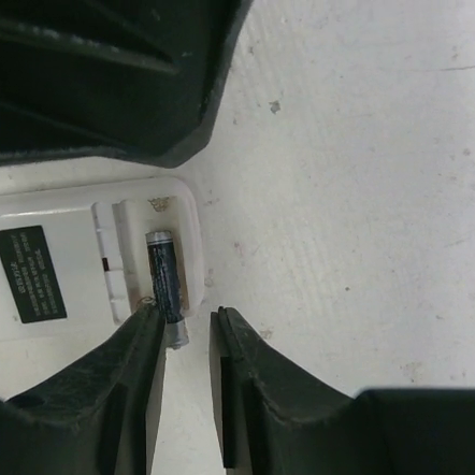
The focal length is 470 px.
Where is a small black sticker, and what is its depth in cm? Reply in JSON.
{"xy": [23, 249], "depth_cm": 15.9}
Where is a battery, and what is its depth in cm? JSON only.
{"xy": [159, 239], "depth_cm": 16.6}
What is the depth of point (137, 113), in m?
0.09
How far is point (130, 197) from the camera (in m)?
0.16
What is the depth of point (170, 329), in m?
0.17
